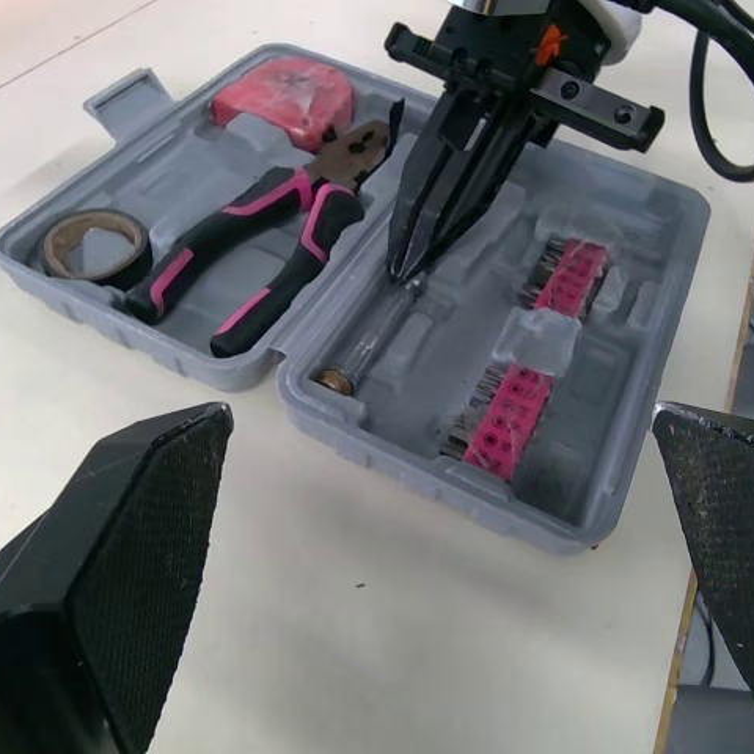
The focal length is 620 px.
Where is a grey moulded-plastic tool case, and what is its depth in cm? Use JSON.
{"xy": [173, 165], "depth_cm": 28.4}
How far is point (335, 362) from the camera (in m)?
0.22
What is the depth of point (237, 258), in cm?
25.2
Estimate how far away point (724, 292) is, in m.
0.28
